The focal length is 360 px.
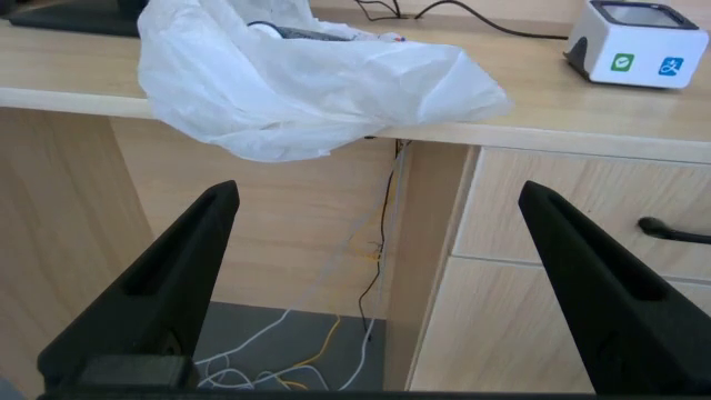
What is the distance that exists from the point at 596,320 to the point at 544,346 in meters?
0.448

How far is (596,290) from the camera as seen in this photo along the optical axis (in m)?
0.090

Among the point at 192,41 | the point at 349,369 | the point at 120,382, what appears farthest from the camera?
the point at 349,369

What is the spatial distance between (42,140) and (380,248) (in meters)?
0.790

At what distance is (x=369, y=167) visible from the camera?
849 millimetres

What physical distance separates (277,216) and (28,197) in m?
0.516

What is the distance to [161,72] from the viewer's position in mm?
265

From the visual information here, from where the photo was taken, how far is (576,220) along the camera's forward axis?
11.0 centimetres

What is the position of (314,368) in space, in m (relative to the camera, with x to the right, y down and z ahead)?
(-0.112, 0.474, 1.072)

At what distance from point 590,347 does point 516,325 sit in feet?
1.315

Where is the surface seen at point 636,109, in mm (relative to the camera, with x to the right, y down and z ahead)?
(269, -95, 338)

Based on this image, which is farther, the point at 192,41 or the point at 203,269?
the point at 192,41

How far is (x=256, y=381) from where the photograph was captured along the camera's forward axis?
104.3cm

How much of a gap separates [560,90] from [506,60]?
0.095 metres

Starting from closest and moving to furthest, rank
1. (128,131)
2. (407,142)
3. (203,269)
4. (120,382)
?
(120,382) → (203,269) → (407,142) → (128,131)

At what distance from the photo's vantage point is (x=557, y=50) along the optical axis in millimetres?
477

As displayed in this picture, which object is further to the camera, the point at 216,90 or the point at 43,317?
the point at 43,317

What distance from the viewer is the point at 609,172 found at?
31.2 cm

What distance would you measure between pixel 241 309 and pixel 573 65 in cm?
112.2

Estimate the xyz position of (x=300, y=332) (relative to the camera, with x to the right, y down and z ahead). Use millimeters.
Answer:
(-165, 393, 1143)

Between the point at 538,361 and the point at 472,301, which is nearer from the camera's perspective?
the point at 472,301

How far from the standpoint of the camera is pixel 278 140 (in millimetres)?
251

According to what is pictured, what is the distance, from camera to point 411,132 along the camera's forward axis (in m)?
0.301
